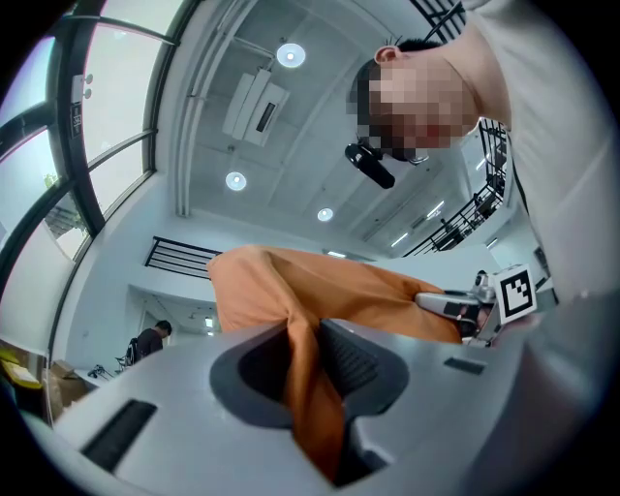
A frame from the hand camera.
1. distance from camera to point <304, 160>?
14.2ft.
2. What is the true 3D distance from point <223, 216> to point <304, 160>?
10.2ft.
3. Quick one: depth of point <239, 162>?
12.6ft.
